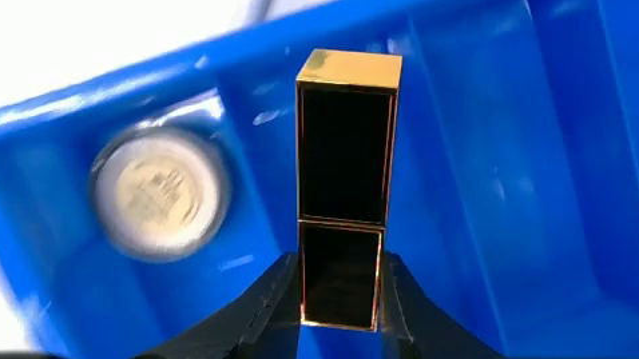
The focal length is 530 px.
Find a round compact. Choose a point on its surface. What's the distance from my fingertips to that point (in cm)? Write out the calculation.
Where the fingertips would meet: at (340, 265), depth ≈ 14.9 cm
Round compact: at (159, 184), depth ≈ 23.5 cm
Ahead = object depth − fingertip depth = 23.5 − 14.9 = 8.6 cm
Right of the fingertips ≈ -8.4 cm
Down from the fingertips ≈ -2.5 cm
Distance = √(ahead² + right² + down²) = √(8.6² + (-8.4)² + (-2.5)²) = 12.3 cm
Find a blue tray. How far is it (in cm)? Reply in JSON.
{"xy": [584, 194], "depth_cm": 29.5}
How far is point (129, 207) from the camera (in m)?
0.235
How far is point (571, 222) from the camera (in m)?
0.302
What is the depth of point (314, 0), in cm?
26.3
